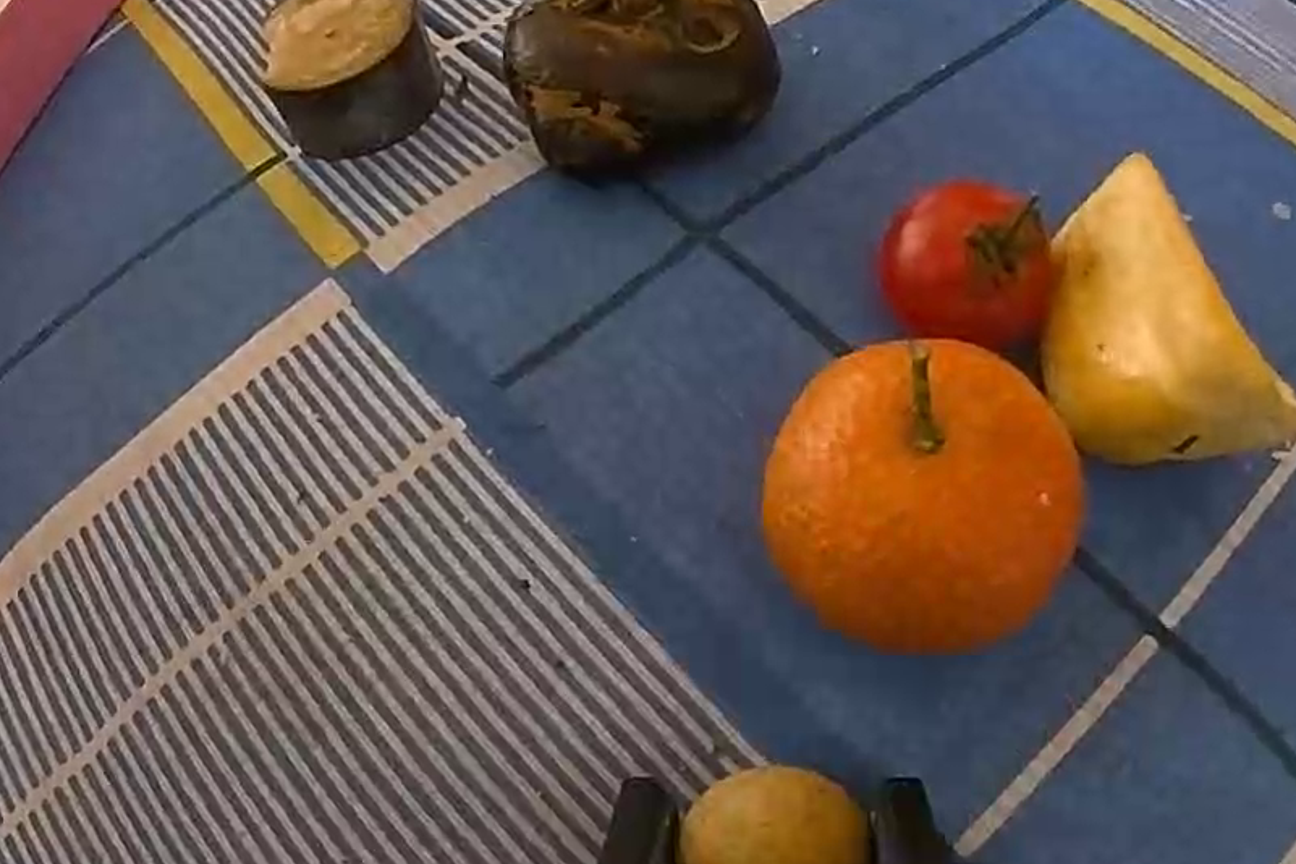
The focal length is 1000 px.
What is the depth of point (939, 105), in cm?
17.3
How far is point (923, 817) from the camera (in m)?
0.109
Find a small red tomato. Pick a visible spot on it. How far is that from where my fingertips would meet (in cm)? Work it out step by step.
Where the fingertips would meet: at (776, 816), depth ≈ 12.9 cm
Small red tomato: at (965, 256), depth ≈ 13.3 cm
Ahead = object depth − fingertip depth = 13.3 − 12.9 = 0.4 cm
Right of the fingertips ≈ 2.6 cm
Down from the fingertips ≈ -7.6 cm
Total distance = √(ahead² + right² + down²) = √(0.4² + 2.6² + (-7.6)²) = 8.0 cm
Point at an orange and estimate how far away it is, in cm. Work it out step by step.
Pixel: (919, 482)
Edges: (762, 496), (1083, 496)
Size in the image = 1083 − 762 = 321 px
True size ≈ 3.8 cm
Depth = focal length × true size ÷ size in the image = 1000 × 3.8 ÷ 321 = 11.8 cm
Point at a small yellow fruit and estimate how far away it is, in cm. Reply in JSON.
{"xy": [775, 847], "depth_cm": 10.7}
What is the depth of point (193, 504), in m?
0.140
